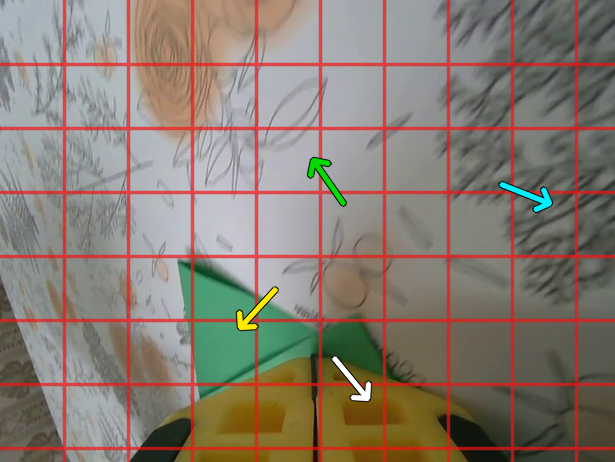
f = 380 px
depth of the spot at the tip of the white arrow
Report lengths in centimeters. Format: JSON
{"result_cm": 7.0}
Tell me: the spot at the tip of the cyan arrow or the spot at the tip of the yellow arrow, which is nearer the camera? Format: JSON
{"result": "spot at the tip of the cyan arrow"}
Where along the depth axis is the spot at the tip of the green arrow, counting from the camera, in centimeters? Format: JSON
{"result_cm": 7.7}
